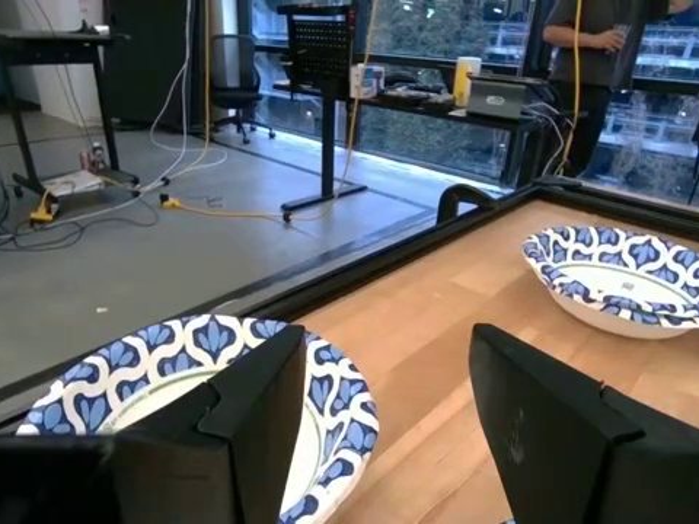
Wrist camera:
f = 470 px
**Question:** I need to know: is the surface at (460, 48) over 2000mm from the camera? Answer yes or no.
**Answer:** Yes

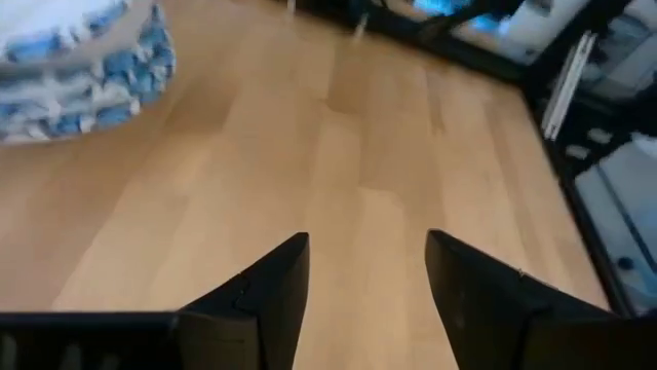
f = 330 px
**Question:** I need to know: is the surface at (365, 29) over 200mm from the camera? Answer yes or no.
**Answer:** Yes

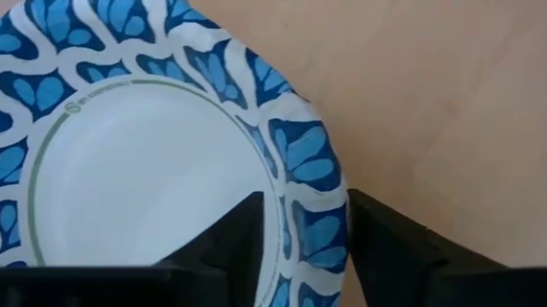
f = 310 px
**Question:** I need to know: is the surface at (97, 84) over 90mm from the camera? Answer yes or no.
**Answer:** Yes

